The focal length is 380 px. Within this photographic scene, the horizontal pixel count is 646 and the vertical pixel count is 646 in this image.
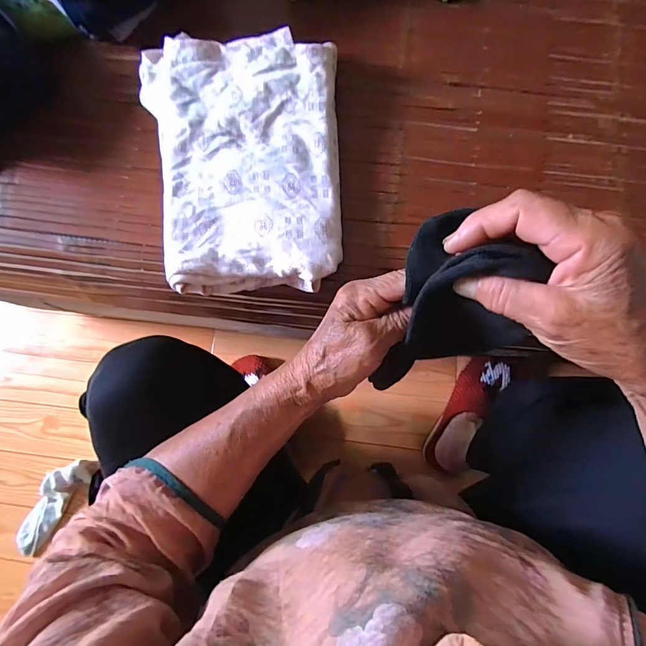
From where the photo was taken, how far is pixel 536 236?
18.3 cm

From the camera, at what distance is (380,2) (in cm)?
41.2

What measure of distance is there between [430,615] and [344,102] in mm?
427

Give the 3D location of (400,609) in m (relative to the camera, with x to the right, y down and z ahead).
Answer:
(0.040, 0.147, 0.193)

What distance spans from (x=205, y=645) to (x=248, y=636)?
2.3cm

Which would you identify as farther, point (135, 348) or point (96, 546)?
point (135, 348)

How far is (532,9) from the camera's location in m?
0.408

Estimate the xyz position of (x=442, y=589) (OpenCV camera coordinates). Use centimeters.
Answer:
(6.6, 14.6, 20.6)

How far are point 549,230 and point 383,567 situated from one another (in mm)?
208

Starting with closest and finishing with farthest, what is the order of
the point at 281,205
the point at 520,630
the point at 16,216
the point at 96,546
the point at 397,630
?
the point at 397,630
the point at 520,630
the point at 96,546
the point at 281,205
the point at 16,216

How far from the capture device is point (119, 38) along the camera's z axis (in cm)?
42.6

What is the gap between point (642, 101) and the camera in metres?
0.391

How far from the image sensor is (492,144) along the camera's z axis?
387mm

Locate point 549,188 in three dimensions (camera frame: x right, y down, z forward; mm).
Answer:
(228, -135, 377)

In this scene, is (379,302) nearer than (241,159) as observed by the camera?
Yes

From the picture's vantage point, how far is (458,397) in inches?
26.95

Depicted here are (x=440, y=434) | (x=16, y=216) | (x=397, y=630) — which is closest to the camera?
(x=397, y=630)

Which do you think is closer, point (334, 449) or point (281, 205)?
point (281, 205)

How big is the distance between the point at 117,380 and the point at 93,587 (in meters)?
0.173

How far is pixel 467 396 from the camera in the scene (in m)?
0.667

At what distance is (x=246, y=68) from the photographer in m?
0.368

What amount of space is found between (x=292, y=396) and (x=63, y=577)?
18.3 cm

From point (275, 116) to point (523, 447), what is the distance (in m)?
0.430
